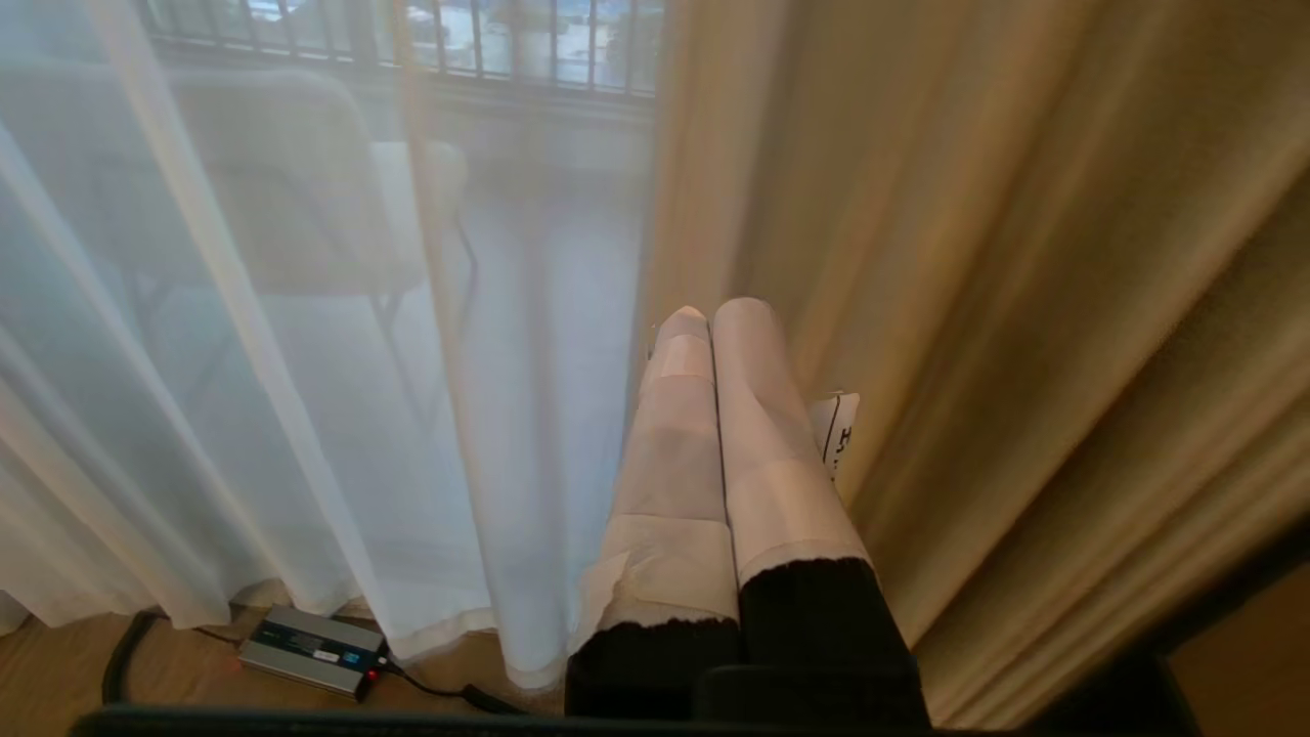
### Longest side of the small grey power box at column 315, row 651 — how long?
Approximately 0.230 meters.

### depth from camera for the small grey power box at column 315, row 651
Approximately 1.107 meters.

